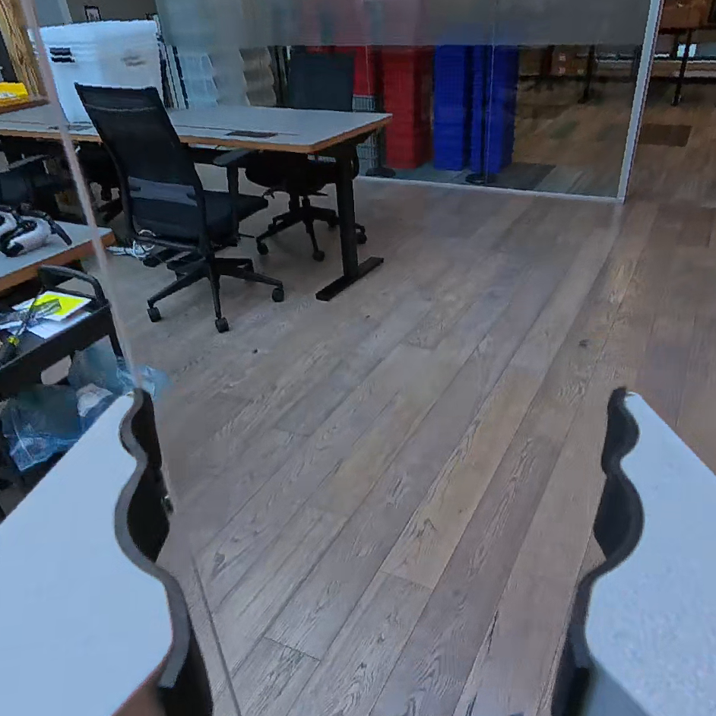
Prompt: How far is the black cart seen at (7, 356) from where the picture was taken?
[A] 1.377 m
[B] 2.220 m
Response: A

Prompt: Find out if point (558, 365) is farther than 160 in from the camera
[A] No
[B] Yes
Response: A

